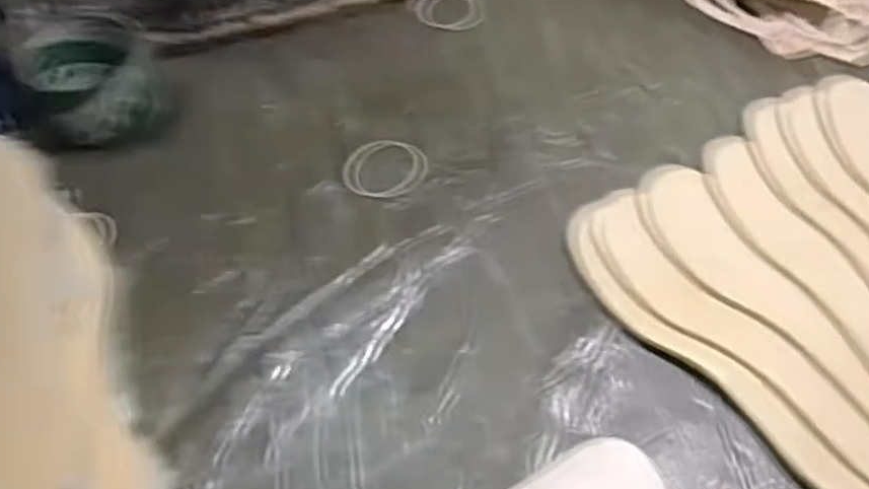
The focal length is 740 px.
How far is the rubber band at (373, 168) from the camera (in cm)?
55.0
